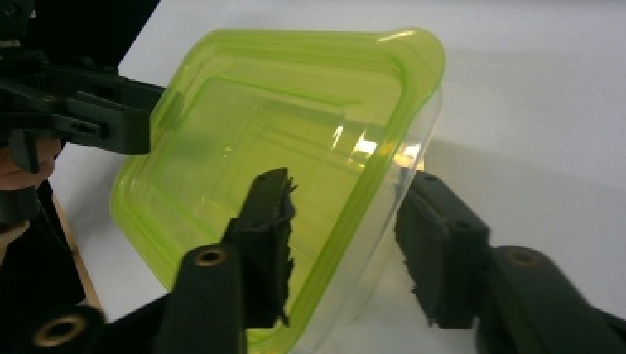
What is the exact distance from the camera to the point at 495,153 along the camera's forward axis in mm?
129

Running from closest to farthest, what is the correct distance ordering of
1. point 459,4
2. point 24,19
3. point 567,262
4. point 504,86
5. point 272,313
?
1. point 272,313
2. point 567,262
3. point 504,86
4. point 459,4
5. point 24,19

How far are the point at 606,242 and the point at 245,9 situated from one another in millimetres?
276

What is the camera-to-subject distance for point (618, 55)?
11.7 centimetres

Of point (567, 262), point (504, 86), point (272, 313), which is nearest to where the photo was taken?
point (272, 313)

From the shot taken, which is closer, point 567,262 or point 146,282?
point 567,262

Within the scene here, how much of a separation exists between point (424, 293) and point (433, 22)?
134 mm

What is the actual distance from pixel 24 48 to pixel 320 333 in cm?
25.3

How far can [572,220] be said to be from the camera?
109mm

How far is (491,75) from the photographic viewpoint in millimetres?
141

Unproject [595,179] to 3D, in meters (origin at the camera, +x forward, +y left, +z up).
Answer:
(0.109, -0.086, -0.001)

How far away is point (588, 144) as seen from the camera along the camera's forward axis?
4.45 inches

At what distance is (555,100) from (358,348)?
0.371 feet

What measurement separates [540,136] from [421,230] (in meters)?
0.071

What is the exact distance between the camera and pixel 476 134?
0.446 ft

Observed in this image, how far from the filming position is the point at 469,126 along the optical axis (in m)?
0.139

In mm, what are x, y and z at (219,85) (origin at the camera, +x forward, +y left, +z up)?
(192, 50, 49)

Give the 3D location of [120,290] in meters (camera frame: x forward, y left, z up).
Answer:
(0.244, 0.131, -0.077)

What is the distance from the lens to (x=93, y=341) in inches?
2.00

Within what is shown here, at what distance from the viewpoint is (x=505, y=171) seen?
12.5cm

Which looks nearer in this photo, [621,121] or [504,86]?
[621,121]

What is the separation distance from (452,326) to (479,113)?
9.0cm

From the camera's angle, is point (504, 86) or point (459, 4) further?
point (459, 4)
